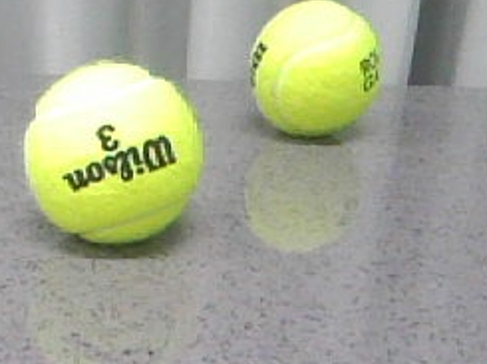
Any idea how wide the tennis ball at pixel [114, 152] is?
0.067 meters
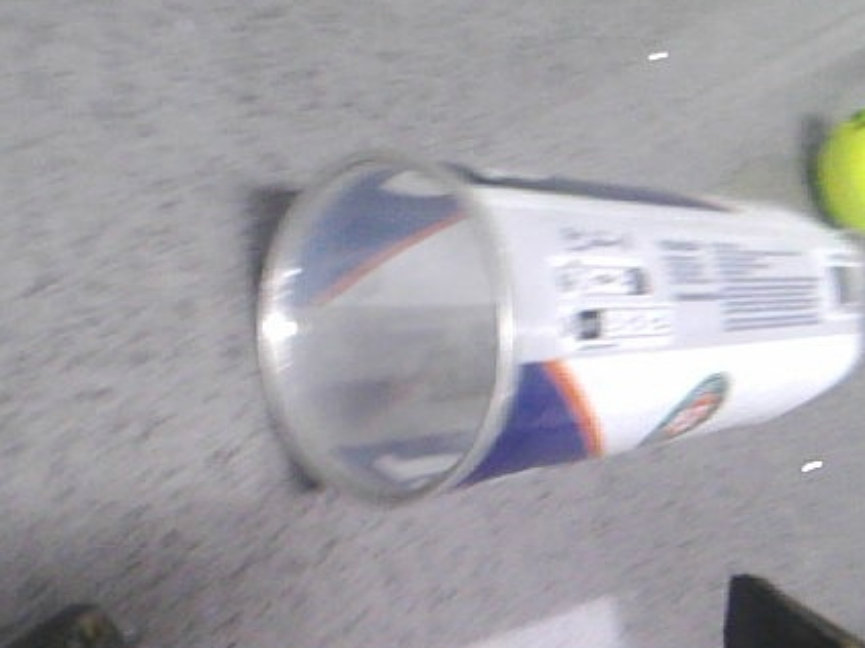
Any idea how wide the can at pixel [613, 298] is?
0.065 meters
